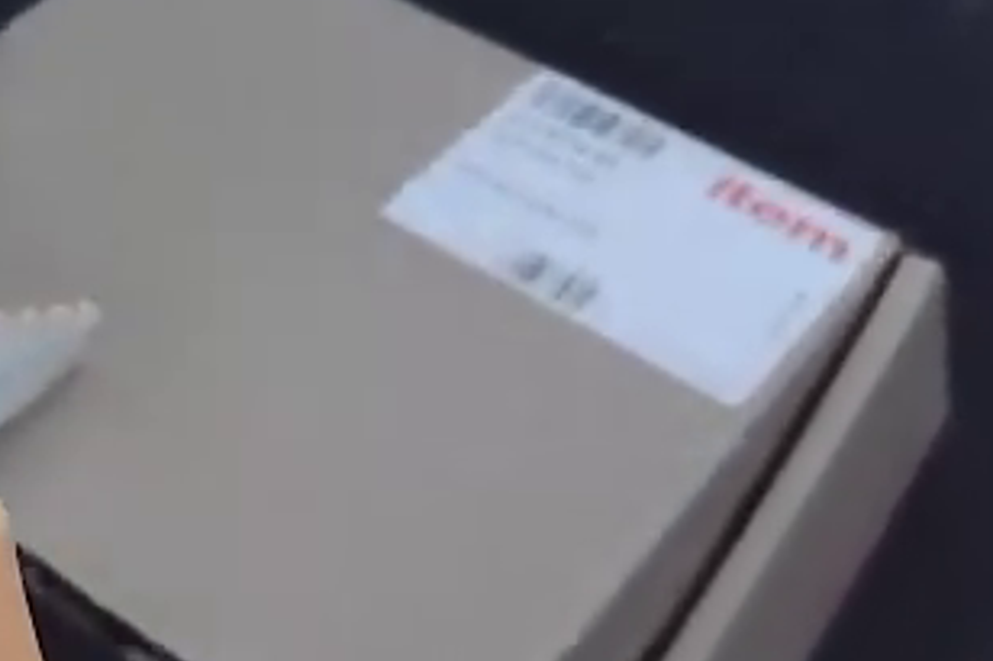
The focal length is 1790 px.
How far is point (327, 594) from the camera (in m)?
0.28
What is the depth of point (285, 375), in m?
0.30
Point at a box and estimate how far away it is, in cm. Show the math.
Pixel: (488, 433)
Edge pixels: (152, 647), (522, 61)
Span in the image = sqrt((522 - 152)**2 + (647 - 61)**2) = 693 px
Physical span ~ 12.1 cm
Depth = focal length * physical span / span in the image = 1790 * 12.1 / 693 = 31.3 cm
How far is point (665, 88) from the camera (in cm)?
41.2
